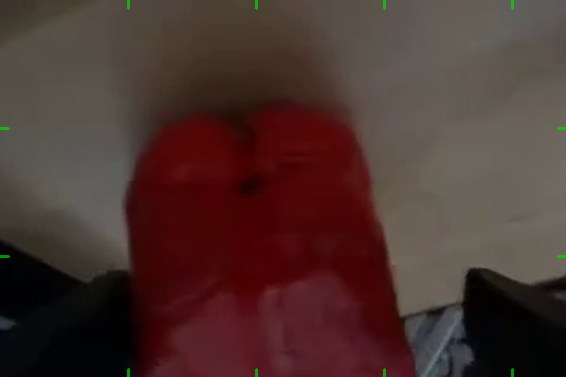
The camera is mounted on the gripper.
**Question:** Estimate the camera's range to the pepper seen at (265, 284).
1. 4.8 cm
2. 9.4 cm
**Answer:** 2.

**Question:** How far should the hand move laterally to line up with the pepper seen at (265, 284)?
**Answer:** left: 0.8 cm

